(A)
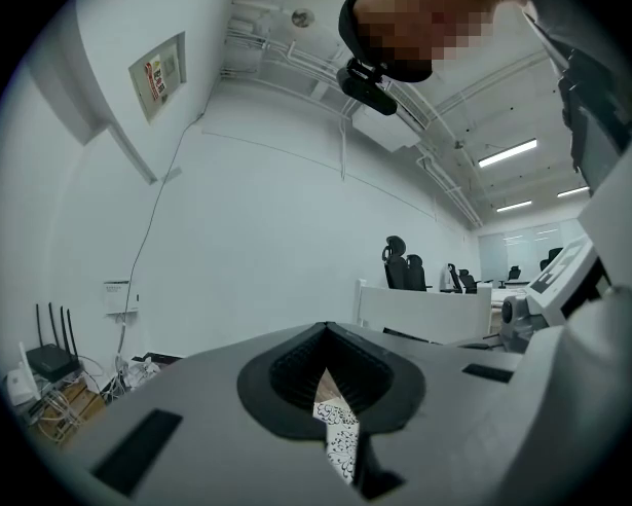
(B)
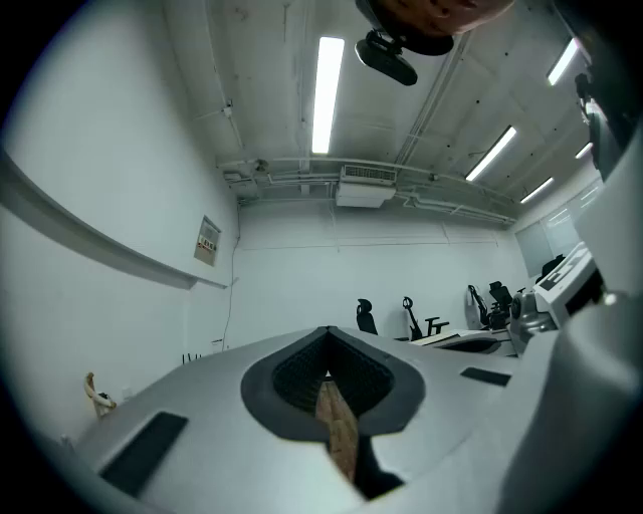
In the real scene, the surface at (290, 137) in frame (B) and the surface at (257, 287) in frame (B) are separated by 2.16 meters, point to point.
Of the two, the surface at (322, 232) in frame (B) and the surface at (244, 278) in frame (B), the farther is the surface at (322, 232) in frame (B).
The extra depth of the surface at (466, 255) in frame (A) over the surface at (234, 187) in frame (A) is 2.44 meters.
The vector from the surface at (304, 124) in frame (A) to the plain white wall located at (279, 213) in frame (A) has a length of 1.19 meters.
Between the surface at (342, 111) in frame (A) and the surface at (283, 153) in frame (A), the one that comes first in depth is the surface at (283, 153) in frame (A).
